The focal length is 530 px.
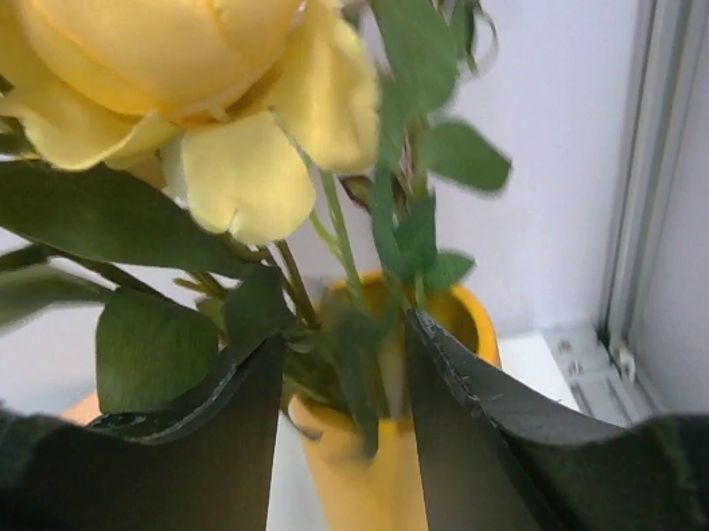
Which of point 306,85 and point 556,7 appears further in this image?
point 556,7

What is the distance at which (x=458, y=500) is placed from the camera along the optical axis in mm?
79

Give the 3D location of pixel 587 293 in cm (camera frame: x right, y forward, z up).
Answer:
(23.4, 53.0, -2.8)

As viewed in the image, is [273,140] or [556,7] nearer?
[273,140]

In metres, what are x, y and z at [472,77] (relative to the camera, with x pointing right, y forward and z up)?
(0.086, 0.381, 0.137)

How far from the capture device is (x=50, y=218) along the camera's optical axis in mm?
115

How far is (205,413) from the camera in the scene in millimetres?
78

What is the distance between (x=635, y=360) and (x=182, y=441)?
53.4 centimetres

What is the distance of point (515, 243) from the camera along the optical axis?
48.7 cm

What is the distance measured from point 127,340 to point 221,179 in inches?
2.02

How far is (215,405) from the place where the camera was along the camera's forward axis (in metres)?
0.082

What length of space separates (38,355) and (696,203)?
2.015ft

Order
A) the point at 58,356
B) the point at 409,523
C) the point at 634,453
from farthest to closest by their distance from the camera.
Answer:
the point at 58,356 > the point at 409,523 > the point at 634,453

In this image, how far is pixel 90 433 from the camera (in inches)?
1.59

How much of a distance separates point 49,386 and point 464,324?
1.724ft

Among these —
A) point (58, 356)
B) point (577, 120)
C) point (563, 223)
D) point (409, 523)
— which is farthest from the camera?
point (58, 356)

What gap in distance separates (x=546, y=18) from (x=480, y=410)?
0.370 metres

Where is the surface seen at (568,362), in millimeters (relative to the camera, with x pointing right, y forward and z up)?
(208, 512, -94)

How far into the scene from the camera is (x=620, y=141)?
1.414 ft

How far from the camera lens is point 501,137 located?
42.3cm

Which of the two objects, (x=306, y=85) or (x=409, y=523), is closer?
(x=306, y=85)

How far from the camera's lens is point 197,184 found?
0.358 feet

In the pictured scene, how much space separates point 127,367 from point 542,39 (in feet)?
1.202
